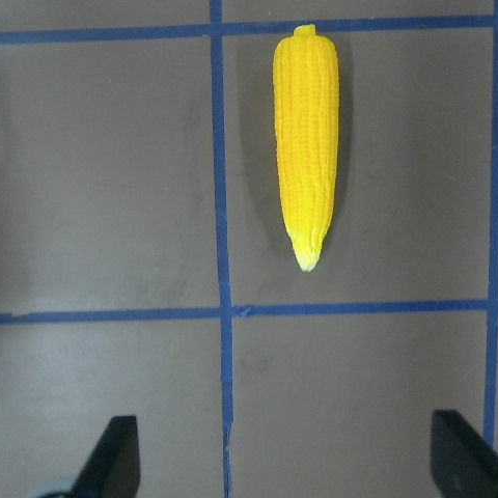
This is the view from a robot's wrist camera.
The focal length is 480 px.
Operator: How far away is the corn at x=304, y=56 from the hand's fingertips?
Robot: 29 cm
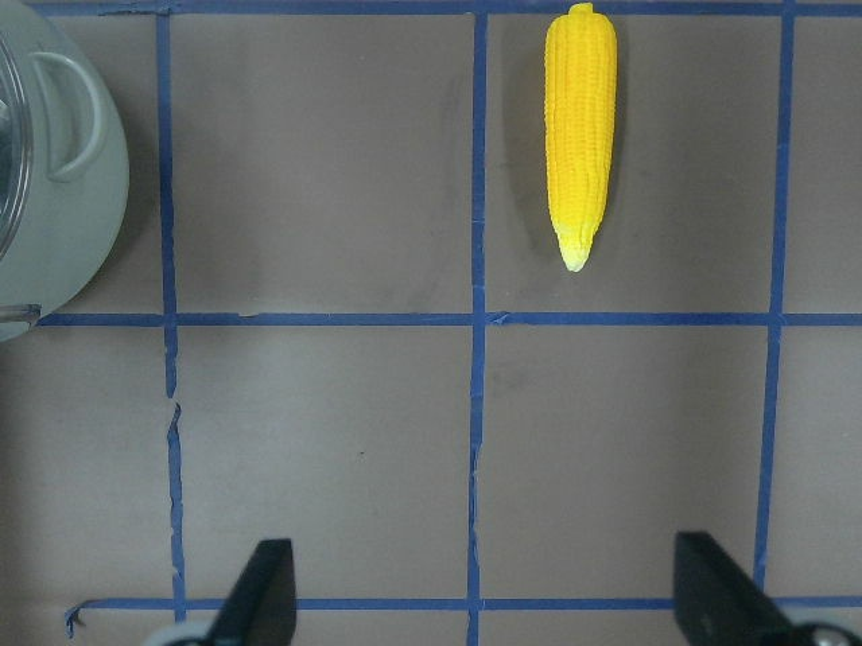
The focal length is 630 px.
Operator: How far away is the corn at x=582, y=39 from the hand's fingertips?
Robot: 39 cm
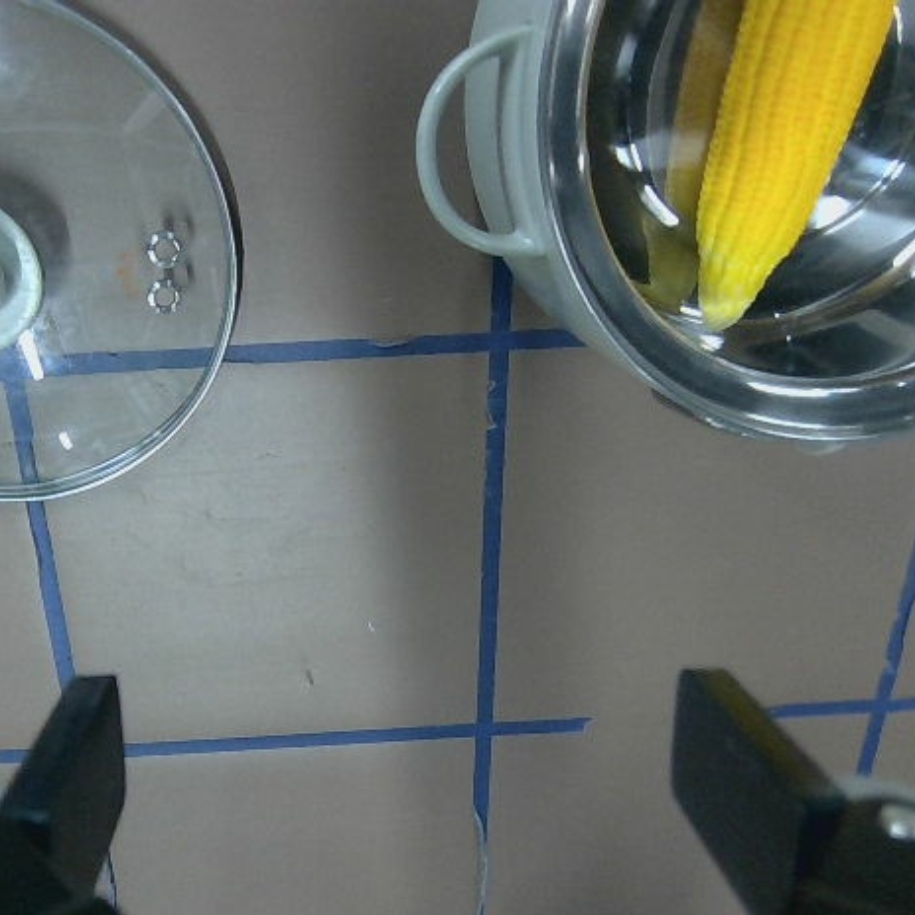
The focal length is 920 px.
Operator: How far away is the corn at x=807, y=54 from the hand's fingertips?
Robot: 30 cm
